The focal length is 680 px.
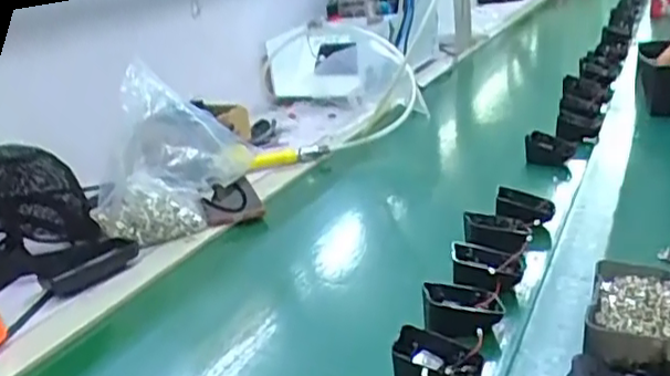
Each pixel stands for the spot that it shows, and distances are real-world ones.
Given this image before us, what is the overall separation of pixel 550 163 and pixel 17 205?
0.751 meters

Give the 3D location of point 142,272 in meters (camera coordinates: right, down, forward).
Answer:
(-0.229, 0.100, 0.811)

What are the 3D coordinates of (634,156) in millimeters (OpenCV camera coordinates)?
(439, -46, 1003)

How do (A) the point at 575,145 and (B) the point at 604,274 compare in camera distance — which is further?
(A) the point at 575,145

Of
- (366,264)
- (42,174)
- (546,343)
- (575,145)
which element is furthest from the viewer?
(366,264)

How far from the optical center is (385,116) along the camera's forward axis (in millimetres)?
1353

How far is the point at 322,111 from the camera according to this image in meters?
1.439

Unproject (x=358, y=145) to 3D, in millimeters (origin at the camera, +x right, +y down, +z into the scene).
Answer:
(39, -70, 1130)

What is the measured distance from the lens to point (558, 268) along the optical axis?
67.8cm

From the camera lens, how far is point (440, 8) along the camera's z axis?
1.671 meters

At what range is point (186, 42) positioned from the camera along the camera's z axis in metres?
1.585

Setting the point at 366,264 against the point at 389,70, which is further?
the point at 389,70

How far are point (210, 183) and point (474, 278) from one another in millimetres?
370

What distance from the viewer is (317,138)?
1263 millimetres

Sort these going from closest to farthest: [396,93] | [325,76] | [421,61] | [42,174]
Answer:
[42,174] → [396,93] → [325,76] → [421,61]

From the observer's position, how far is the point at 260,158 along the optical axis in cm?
109.5

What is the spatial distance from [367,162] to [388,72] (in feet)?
0.983

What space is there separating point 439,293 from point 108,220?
1.508 ft

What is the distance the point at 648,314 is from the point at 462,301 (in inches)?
5.92

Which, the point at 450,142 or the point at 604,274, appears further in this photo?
the point at 450,142

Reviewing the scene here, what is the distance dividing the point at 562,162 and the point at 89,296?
0.687 meters

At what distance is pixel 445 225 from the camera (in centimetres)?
121.0

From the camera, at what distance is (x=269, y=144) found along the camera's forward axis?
123.4cm
